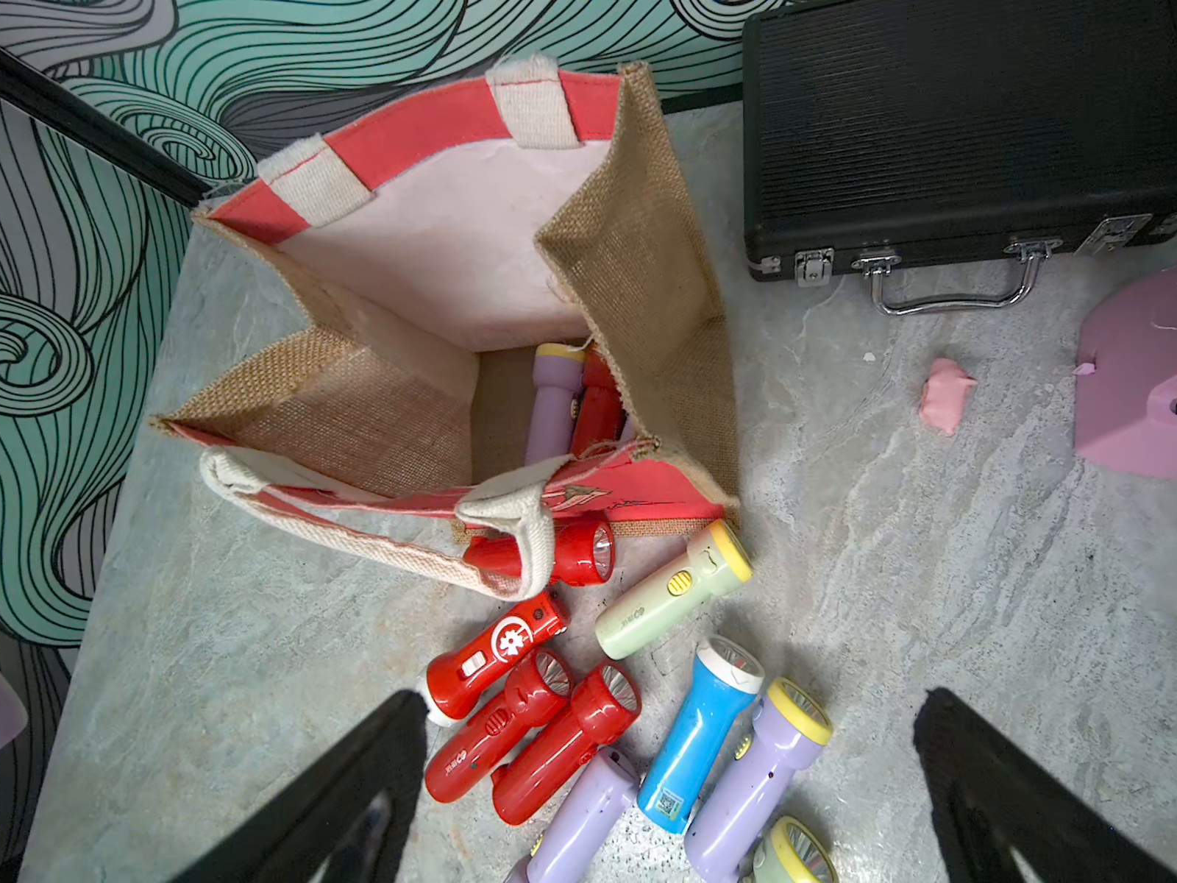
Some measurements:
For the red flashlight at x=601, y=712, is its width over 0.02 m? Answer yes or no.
Yes.
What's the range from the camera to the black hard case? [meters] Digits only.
0.358
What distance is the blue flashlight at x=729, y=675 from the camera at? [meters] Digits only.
0.324
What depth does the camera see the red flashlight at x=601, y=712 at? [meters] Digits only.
0.346
